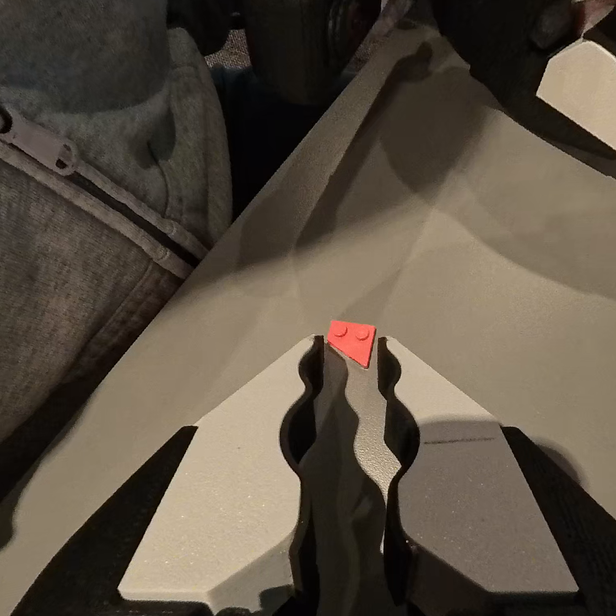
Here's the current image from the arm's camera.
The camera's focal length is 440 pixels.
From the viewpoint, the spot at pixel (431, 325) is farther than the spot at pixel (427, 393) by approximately 53 millimeters.
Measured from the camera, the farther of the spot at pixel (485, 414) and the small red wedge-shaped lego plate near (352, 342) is the small red wedge-shaped lego plate near (352, 342).
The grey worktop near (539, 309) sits 148 millimeters from the camera.
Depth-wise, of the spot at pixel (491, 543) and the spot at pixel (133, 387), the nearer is the spot at pixel (491, 543).
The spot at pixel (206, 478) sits 81 millimeters from the camera.
